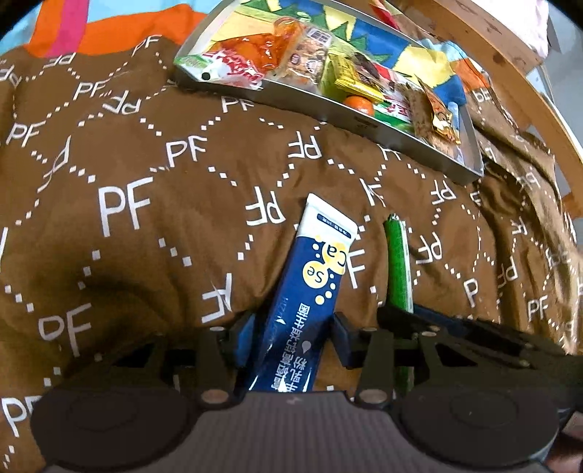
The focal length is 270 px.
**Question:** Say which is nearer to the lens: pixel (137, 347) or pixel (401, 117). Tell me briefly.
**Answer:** Should be pixel (137, 347).

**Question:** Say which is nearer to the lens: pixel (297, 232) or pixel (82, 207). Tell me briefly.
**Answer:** Should be pixel (82, 207).

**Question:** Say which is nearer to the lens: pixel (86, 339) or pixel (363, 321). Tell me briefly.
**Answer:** Should be pixel (86, 339).

